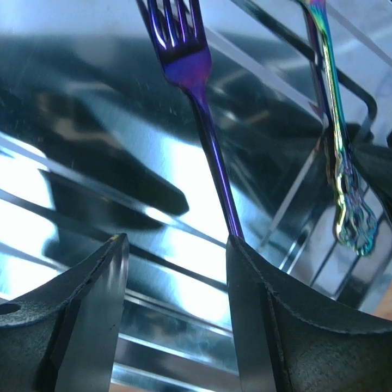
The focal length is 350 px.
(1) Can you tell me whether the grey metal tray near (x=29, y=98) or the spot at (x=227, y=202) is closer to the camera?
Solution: The grey metal tray near (x=29, y=98).
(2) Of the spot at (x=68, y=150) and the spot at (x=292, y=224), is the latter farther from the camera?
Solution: Yes.
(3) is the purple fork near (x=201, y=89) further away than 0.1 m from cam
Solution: Yes.
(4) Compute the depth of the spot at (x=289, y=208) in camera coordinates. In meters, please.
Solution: 0.200 m.
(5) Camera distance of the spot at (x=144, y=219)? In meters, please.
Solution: 0.175 m.
